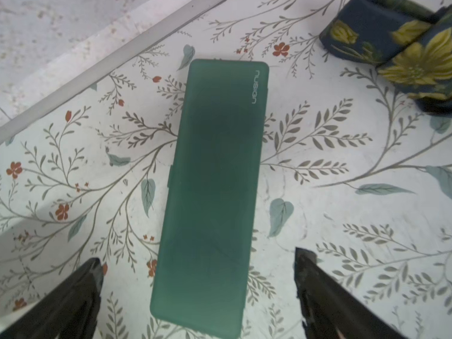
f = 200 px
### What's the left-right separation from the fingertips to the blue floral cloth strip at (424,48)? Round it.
15 centimetres right, approximately.

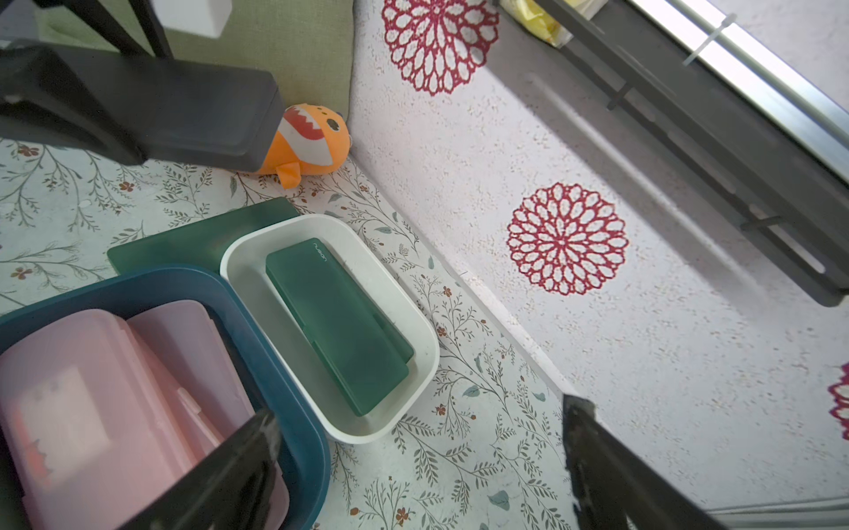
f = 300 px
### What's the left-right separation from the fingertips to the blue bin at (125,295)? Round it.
26 centimetres left, approximately.

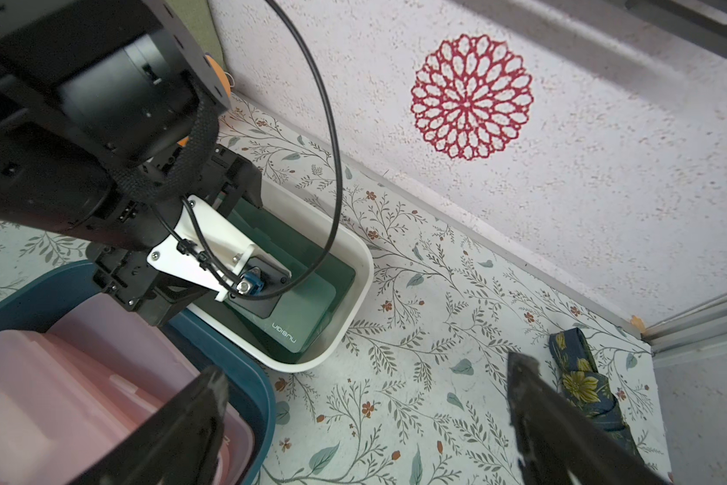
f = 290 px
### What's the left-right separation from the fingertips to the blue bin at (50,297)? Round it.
29 centimetres left, approximately.

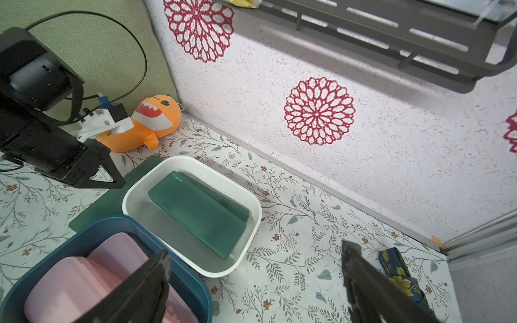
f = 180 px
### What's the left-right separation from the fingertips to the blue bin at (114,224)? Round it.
25 centimetres left, approximately.

